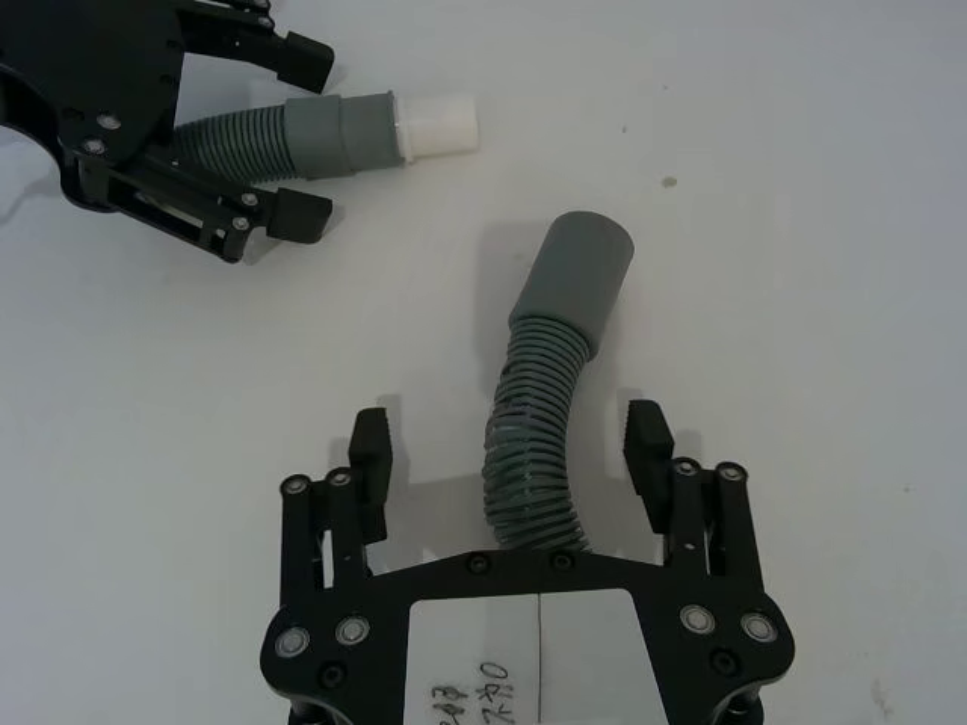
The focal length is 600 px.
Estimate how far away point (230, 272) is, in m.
0.19
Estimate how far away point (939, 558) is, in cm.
14.1
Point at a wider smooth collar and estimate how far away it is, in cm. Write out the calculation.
Location: (582, 278)
Endpoints: (533, 263), (617, 294)
Span in pixels = √((617 − 533)² + (294 − 263)²) = 90 px
Physical span ≈ 2.4 cm
Distance from the camera = focal length × physical span / span in pixels = 600 × 2.4 / 90 = 16.0 cm
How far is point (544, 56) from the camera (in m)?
0.21
